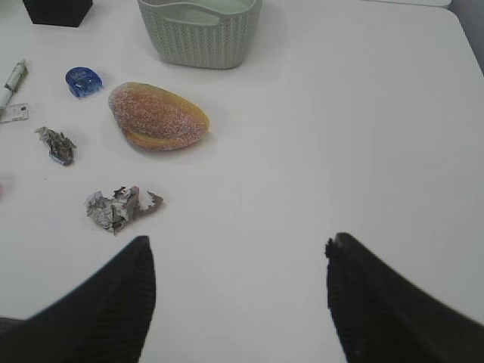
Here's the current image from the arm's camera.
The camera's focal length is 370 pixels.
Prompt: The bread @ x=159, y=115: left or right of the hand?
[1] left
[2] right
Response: [1]

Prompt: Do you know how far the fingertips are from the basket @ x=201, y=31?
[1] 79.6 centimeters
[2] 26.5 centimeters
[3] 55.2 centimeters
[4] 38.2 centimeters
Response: [4]

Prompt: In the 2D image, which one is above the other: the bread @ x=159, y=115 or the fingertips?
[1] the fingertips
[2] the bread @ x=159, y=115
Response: [2]

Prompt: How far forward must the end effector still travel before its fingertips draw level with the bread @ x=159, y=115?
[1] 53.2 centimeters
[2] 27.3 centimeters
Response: [2]

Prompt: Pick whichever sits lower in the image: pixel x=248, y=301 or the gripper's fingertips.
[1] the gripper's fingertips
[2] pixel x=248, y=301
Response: [2]

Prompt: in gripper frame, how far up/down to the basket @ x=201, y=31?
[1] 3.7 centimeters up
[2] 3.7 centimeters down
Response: [1]

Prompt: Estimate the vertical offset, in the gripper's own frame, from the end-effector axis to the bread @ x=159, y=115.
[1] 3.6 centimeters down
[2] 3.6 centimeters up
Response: [1]

